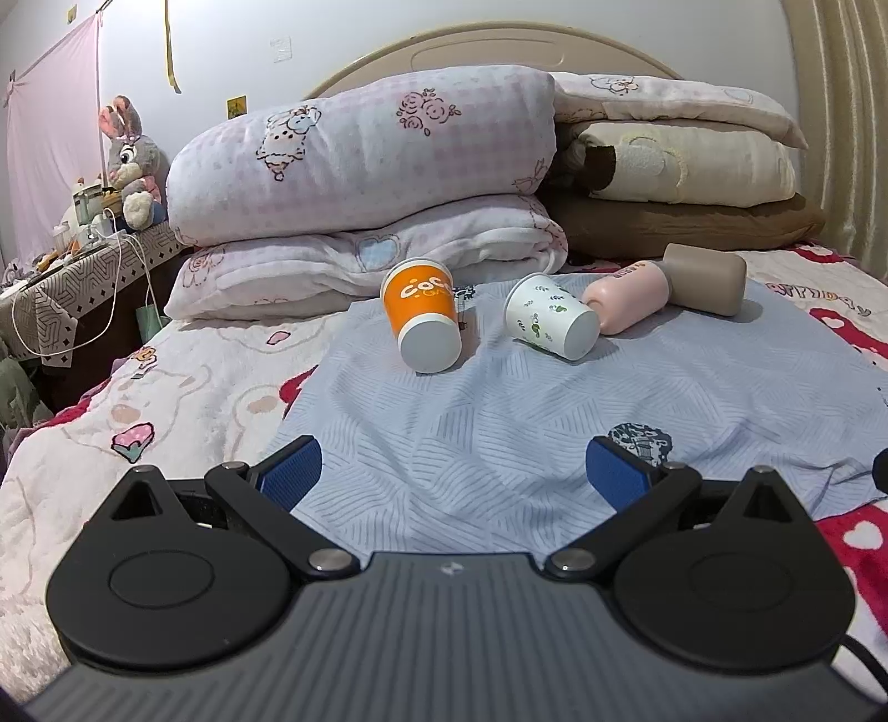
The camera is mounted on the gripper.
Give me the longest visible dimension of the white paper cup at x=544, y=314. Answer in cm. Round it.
It's about 10 cm long.
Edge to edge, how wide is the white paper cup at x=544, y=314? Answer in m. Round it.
Probably around 0.06 m.
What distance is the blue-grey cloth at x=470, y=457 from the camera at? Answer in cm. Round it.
Somewhere near 28 cm.
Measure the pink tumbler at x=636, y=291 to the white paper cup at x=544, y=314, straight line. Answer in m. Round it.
They're about 0.11 m apart.
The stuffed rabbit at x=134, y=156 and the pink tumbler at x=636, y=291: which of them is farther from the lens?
It's the stuffed rabbit.
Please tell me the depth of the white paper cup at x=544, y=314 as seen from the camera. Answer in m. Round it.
Depth: 0.38 m.
